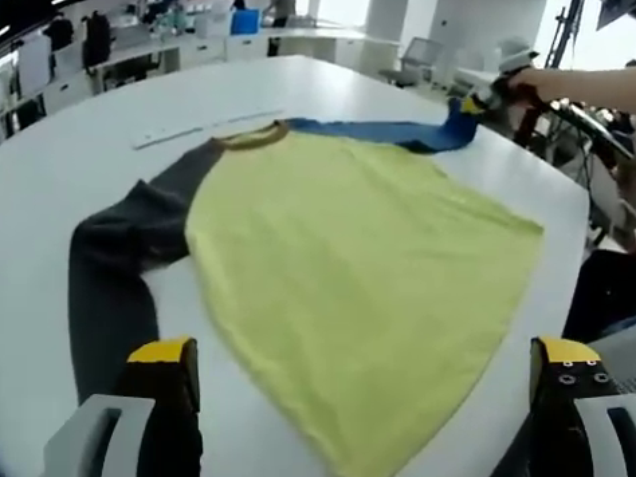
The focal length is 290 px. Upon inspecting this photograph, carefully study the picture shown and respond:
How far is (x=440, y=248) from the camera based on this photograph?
10.62 inches

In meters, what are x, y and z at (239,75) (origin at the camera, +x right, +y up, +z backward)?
(-0.249, 0.471, -0.722)

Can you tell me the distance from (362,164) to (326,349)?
0.865 feet

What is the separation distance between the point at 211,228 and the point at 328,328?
5.91 inches

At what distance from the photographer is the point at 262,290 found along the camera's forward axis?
22.4 cm

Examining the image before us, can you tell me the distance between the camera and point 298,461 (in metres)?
0.134

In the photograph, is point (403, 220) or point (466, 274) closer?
point (466, 274)

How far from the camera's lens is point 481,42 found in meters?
3.208

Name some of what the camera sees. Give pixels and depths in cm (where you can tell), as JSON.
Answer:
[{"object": "blue sleeve", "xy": [388, 130], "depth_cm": 47.5}, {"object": "white table", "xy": [94, 158]}, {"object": "shirt", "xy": [349, 294], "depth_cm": 22.7}]

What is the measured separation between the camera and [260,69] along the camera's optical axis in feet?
2.645

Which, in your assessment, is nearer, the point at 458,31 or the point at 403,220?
the point at 403,220

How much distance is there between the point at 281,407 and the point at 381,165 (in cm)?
32.4

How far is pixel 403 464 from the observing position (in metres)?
0.131

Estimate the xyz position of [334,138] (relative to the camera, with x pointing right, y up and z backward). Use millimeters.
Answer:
(24, 157, -429)

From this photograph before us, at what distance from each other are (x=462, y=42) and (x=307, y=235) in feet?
16.744

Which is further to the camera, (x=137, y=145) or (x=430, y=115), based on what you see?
(x=430, y=115)

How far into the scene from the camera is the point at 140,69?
2.244m

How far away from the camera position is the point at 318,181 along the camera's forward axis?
1.112ft
